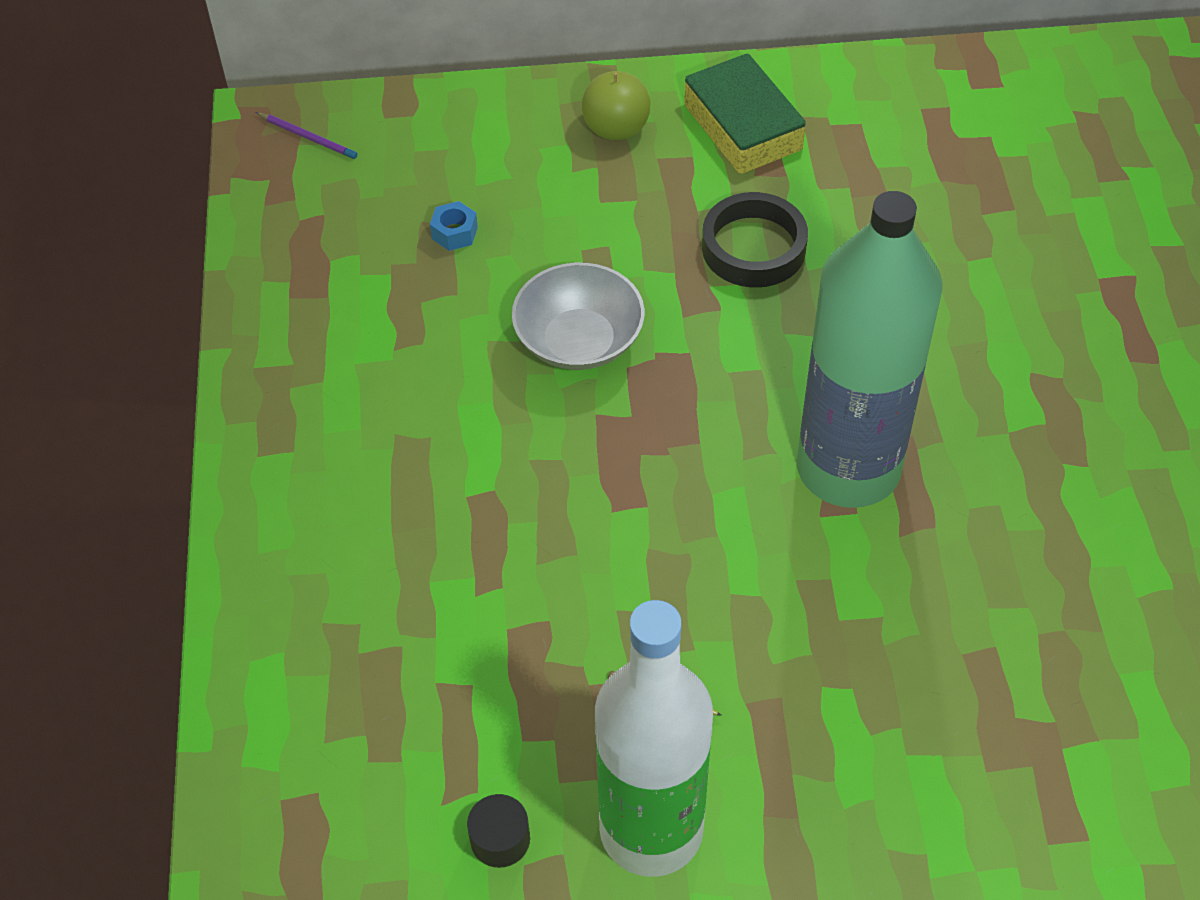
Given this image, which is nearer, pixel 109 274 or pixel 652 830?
pixel 652 830

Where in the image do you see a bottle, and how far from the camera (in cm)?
[868,357], 125.9 cm

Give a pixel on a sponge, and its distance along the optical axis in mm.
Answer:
(744,113), 1636 mm

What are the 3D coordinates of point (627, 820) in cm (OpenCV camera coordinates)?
(1.9, 25.1, 116.8)

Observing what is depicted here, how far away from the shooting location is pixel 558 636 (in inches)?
53.31

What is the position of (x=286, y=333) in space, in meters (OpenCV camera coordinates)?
(-0.280, -0.104, 1.537)

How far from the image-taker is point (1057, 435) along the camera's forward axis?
4.786 ft

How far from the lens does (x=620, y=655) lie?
1.343 meters

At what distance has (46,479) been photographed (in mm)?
2302

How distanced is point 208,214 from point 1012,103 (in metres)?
0.785

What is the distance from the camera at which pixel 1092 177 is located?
1.632 m

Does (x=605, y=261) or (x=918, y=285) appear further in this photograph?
(x=605, y=261)

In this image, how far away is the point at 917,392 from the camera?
132.6cm

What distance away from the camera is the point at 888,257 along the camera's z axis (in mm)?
1206

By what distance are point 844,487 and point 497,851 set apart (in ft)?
1.351

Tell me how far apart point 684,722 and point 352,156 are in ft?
2.591

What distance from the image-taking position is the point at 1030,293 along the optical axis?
1.550 m

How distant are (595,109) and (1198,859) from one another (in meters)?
0.849
